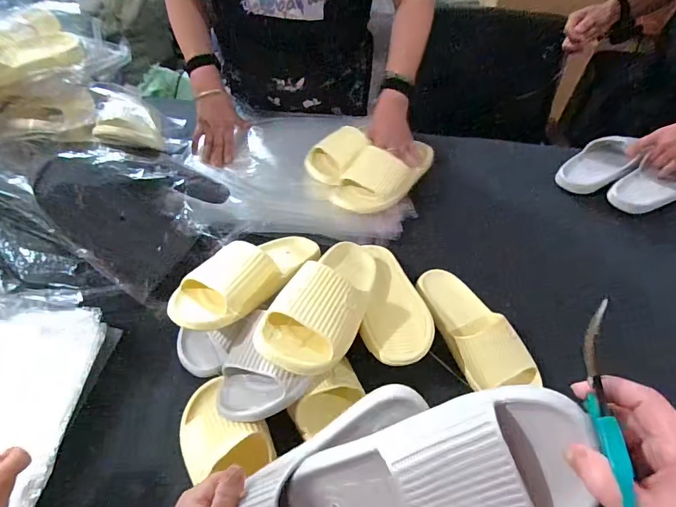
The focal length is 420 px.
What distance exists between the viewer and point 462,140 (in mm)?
991

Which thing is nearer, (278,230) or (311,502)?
(311,502)

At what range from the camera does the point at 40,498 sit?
0.464 meters

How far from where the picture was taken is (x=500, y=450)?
0.281 metres

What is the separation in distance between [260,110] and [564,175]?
700 millimetres

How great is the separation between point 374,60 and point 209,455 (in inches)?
35.71

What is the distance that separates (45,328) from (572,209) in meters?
0.996

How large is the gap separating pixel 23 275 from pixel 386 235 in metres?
0.583

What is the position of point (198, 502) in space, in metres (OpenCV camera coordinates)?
(-0.128, 0.228, 0.384)

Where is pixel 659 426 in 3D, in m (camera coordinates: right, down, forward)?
(0.196, 0.105, 0.260)

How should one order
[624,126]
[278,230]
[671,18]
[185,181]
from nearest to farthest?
[185,181] < [278,230] < [671,18] < [624,126]

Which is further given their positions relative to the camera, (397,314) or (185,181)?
(185,181)

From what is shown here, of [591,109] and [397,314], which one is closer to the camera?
[397,314]

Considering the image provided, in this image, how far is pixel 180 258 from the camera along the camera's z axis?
25.95 inches

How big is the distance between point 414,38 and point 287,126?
327 millimetres

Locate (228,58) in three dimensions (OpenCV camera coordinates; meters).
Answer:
(-0.246, -0.437, 0.937)

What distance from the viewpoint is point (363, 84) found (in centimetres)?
102.6

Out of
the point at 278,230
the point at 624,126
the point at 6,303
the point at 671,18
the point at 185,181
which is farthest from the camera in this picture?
the point at 624,126

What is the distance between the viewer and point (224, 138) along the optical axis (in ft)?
2.887

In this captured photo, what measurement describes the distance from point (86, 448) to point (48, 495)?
5.6 centimetres

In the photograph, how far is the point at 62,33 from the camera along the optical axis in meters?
0.690

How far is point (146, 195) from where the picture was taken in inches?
24.93

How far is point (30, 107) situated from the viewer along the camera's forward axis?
68.3 centimetres
